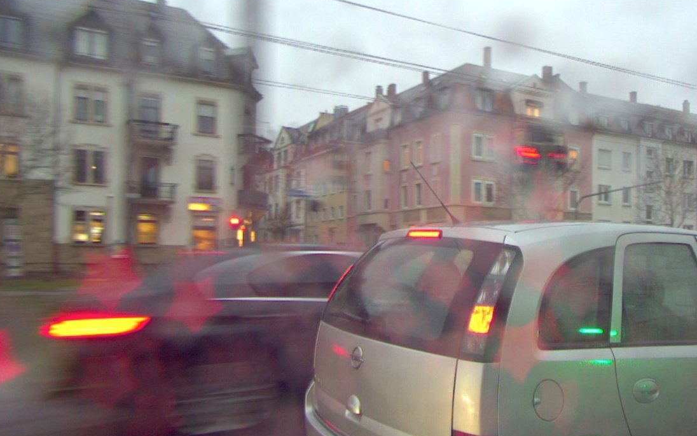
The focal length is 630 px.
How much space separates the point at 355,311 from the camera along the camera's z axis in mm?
2128

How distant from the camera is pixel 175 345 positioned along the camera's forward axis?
4.60 metres

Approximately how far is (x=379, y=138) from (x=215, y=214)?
21.4 meters

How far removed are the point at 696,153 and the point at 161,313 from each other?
6843cm

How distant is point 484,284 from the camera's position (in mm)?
2334

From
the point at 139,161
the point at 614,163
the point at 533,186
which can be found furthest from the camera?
the point at 614,163

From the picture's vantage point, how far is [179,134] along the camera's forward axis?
3972 cm

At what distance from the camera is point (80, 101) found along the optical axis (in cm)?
4250

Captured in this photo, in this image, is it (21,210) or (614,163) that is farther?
(614,163)

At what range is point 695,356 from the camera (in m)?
2.89

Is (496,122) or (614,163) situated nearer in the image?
(496,122)

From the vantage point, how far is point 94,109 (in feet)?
140

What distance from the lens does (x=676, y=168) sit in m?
60.1

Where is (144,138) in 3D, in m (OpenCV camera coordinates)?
(-11.76, -4.42, 37.73)

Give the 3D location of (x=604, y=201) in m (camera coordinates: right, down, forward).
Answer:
(23.40, -1.49, 55.64)

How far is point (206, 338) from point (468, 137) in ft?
152

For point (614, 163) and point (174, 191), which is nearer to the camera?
point (174, 191)

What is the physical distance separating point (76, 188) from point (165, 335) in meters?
35.5

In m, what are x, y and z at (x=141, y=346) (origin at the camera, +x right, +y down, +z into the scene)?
(-1.45, 0.87, 4.52)

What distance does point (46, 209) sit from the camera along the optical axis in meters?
36.3

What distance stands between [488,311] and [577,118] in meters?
56.9

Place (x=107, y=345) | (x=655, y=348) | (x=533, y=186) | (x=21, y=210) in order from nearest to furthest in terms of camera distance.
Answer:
1. (x=655, y=348)
2. (x=107, y=345)
3. (x=533, y=186)
4. (x=21, y=210)

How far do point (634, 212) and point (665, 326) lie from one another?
198 ft
